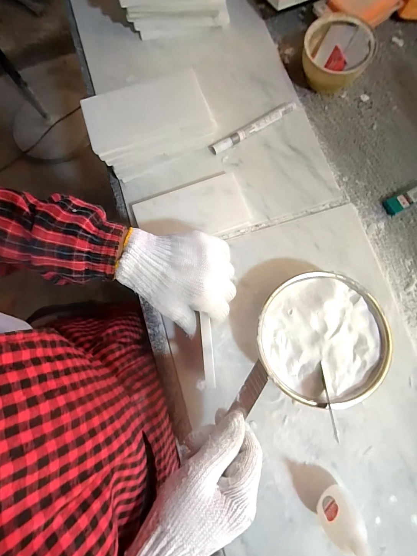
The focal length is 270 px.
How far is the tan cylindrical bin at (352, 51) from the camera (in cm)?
41.5
